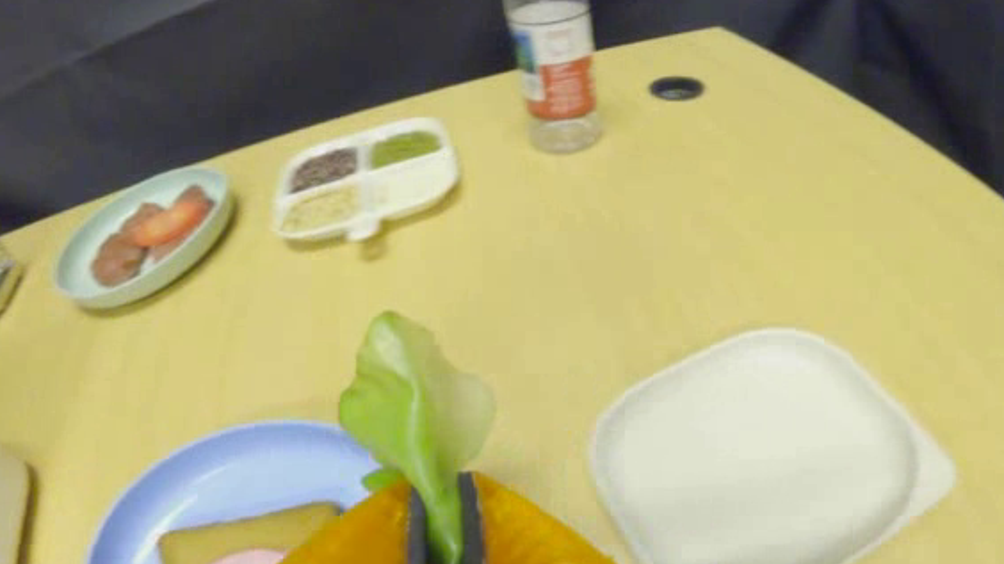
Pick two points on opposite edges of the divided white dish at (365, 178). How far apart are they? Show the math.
Physical size ≈ 16.3 cm
Edge pixels: (276, 214), (455, 154)
Size in pixels = √((455 − 276)² + (214 − 154)²) = 189 px
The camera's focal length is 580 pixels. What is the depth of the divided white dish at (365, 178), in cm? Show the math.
Depth = focal length × physical size / size in pixels = 580 × 16.3 / 189 = 50.0 cm
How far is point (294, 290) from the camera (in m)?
0.402
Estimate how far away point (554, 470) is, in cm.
24.5
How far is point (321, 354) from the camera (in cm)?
34.2
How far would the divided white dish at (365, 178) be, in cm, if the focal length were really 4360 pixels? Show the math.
Depth = focal length × physical size / size in pixels = 4360 × 16.3 / 189 = 376.0 cm
